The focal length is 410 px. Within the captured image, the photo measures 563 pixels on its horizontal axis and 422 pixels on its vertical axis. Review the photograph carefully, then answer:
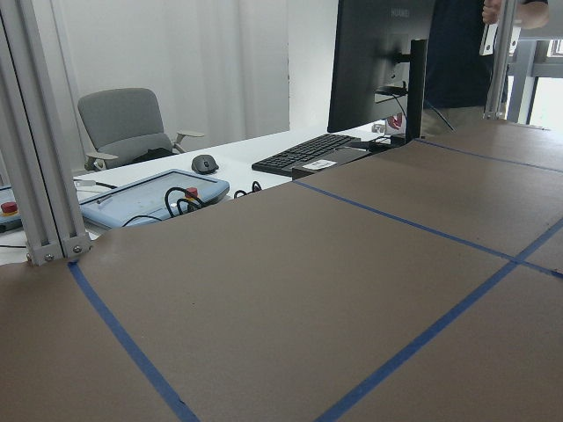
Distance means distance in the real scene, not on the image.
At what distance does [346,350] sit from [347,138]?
1067 mm

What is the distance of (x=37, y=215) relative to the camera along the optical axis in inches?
18.30

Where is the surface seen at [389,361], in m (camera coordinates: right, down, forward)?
(0.090, 0.124, 0.339)

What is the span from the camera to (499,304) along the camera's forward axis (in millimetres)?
407

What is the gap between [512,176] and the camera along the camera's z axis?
761mm

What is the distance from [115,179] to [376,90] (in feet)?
2.294

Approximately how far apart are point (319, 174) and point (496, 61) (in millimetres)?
701

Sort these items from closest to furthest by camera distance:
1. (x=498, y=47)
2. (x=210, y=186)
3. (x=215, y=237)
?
(x=215, y=237) < (x=210, y=186) < (x=498, y=47)

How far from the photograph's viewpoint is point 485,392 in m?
0.308

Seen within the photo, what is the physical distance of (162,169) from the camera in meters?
1.147

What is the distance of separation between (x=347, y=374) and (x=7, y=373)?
0.924 feet

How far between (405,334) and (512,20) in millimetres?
1052

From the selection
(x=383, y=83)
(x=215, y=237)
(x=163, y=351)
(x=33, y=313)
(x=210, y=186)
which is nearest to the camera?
(x=163, y=351)

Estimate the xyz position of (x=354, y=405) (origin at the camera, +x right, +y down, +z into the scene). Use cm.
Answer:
(5.4, 14.2, 30.1)

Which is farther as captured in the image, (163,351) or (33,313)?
(33,313)

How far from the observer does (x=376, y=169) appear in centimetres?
82.2

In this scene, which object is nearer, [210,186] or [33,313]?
[33,313]

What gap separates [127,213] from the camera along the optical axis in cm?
81.1

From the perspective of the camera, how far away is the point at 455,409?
0.969 feet

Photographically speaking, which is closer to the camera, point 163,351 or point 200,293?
point 163,351

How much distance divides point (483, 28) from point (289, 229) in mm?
1016

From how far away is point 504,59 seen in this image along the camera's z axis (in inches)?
43.69

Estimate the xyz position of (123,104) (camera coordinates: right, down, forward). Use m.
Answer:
(-0.750, -0.516, 1.939)
